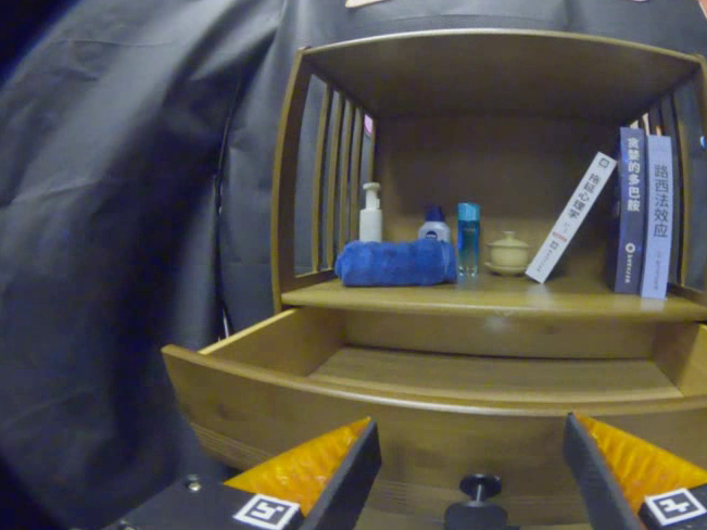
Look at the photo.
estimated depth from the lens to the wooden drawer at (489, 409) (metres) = 0.165
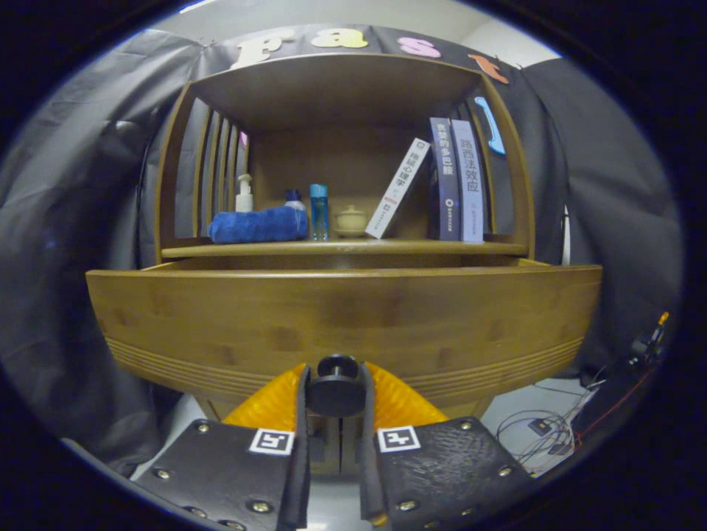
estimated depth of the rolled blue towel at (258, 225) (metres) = 0.359
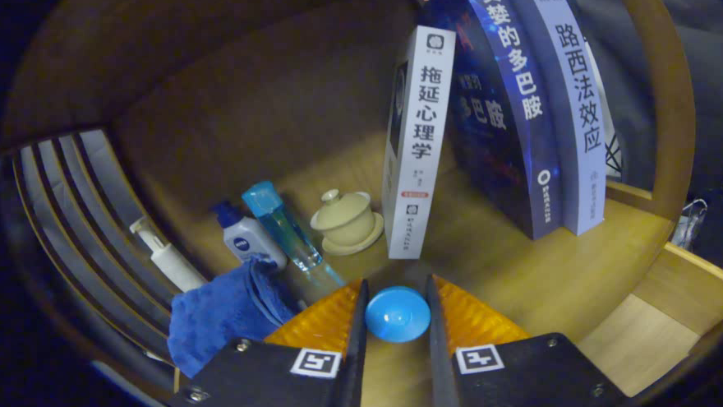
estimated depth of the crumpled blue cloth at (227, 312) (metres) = 0.206
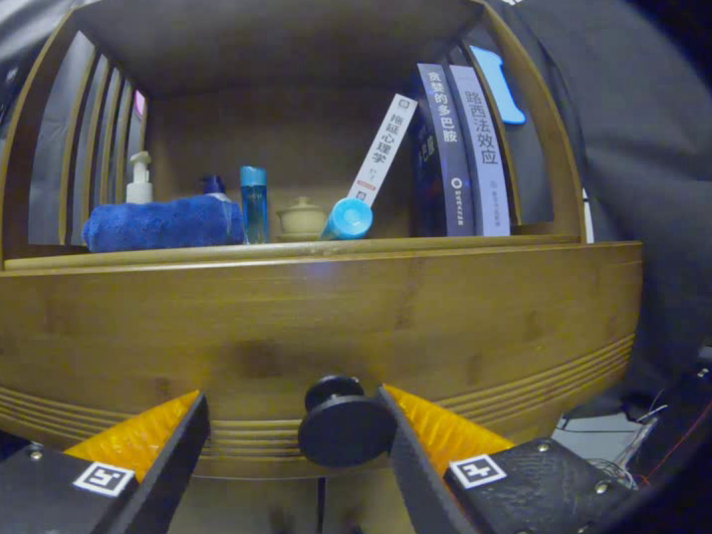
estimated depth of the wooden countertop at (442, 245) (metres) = 0.229
